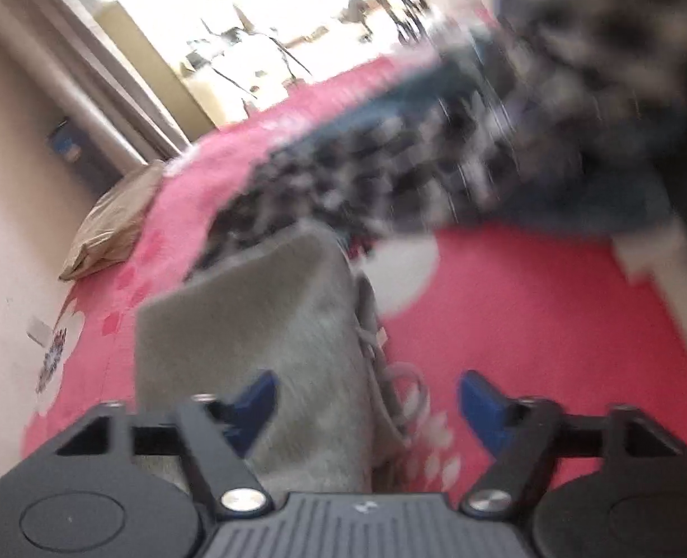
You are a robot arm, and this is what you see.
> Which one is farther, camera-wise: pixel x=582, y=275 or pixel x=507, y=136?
Pixel x=507, y=136.
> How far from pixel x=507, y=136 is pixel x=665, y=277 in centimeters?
Approximately 17.2cm.
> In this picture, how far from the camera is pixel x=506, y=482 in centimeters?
Approximately 5.8cm.
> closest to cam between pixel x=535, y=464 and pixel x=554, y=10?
Pixel x=535, y=464.
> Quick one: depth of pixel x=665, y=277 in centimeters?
Approximately 22.7cm.
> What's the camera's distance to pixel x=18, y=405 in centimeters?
Approximately 105.1cm.
